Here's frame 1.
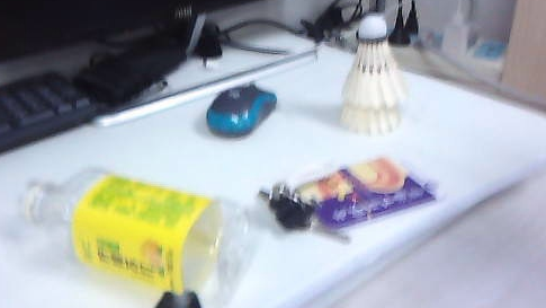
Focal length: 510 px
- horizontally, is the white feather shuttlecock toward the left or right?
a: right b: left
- a
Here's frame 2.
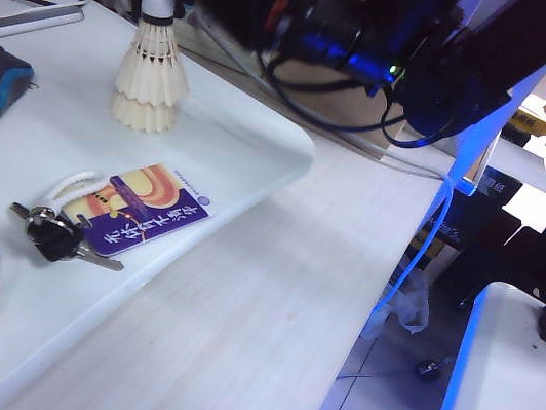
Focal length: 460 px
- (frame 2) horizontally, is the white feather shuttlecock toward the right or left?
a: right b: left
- b
